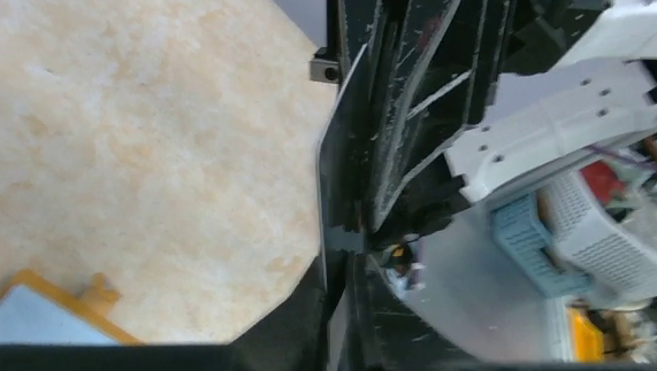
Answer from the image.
Query: Find the depth of the spot at (358, 253).
1: 2 inches
2: 3 inches
3: 4 inches
4: 6 inches
Result: 4
Query: Report the depth value at the spot at (461, 201).
1: 21 inches
2: 34 inches
Result: 1
Query: Of the two, the spot at (281, 77) and the spot at (504, 85), which is closest to the camera?
1: the spot at (504, 85)
2: the spot at (281, 77)
Result: 2
